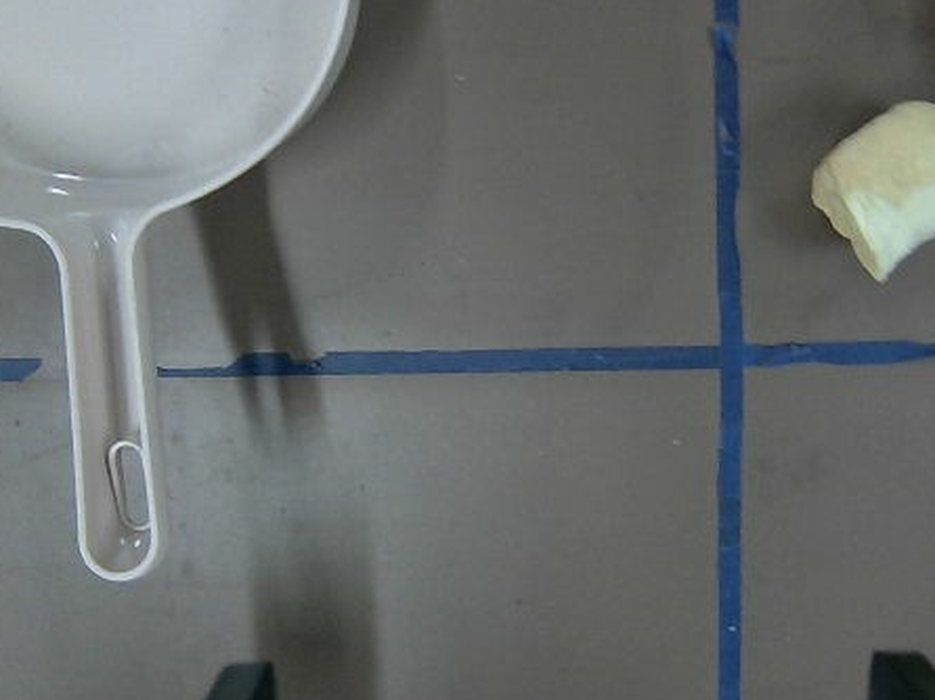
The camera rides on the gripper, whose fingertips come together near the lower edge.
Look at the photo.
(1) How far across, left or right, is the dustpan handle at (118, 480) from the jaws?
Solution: Left by 14.7 centimetres.
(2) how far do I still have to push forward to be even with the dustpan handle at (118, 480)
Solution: 19.0 centimetres.
